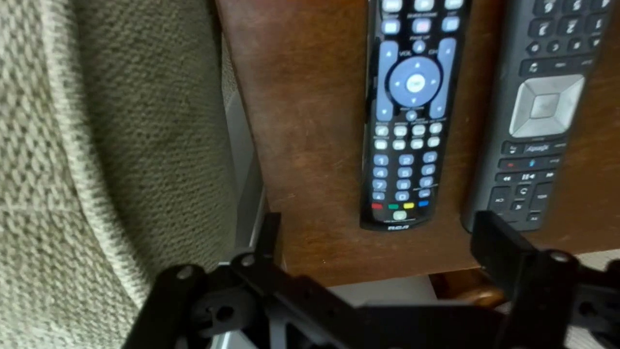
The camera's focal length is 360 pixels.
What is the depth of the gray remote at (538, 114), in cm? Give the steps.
Actual size ≈ 4.5 cm
Endpoints: (491, 104), (572, 122)
Size in pixels = √((572 − 491)² + (122 − 104)²) = 83 px
Distance from the camera = focal length × actual size / size in pixels = 360 × 4.5 / 83 = 19.5 cm
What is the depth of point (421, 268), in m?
0.289
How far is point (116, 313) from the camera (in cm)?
13.4
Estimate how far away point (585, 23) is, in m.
0.166
